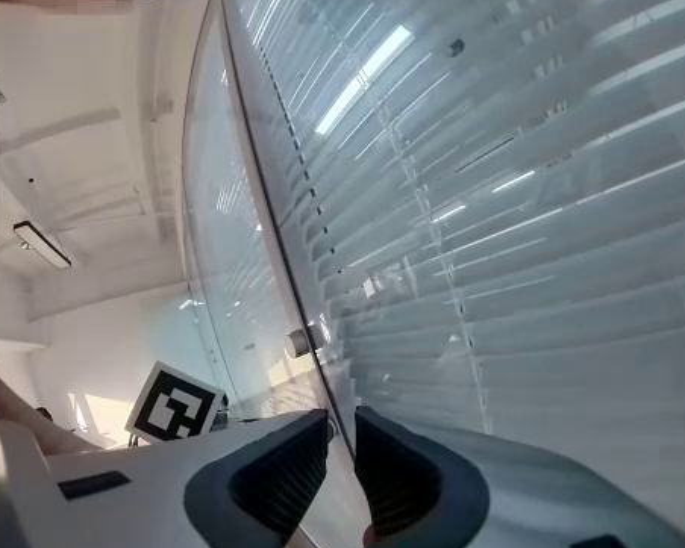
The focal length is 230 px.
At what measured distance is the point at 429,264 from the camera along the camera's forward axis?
15.7cm

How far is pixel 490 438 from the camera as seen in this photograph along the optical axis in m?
0.128

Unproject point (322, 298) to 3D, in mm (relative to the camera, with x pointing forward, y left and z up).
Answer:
(261, 24, -29)

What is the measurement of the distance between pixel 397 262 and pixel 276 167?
8.29 inches

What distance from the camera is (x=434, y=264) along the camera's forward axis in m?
0.155

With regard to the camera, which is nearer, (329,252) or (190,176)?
(329,252)

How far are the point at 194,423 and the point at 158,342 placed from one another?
4373mm

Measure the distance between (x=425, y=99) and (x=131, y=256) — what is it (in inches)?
198.36

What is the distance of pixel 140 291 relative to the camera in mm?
3251

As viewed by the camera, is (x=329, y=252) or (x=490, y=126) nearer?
(x=490, y=126)

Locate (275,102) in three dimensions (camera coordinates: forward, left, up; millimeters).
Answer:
(277, 92, 242)

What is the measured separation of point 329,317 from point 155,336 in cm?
443.3

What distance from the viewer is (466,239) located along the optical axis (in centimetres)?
13.4

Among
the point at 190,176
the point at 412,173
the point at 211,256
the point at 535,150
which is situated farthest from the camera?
the point at 190,176

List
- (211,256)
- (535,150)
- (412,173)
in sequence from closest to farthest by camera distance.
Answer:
(535,150) → (412,173) → (211,256)

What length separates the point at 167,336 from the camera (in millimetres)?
3291

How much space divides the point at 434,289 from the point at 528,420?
0.112 metres

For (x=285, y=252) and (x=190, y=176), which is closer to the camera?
(x=285, y=252)

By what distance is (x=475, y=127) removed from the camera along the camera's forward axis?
11.5 cm

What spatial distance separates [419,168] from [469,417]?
188 mm

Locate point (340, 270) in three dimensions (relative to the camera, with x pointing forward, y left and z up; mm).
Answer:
(234, 2, 4)

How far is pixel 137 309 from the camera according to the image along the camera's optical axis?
312.5cm

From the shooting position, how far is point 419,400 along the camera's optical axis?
178 mm
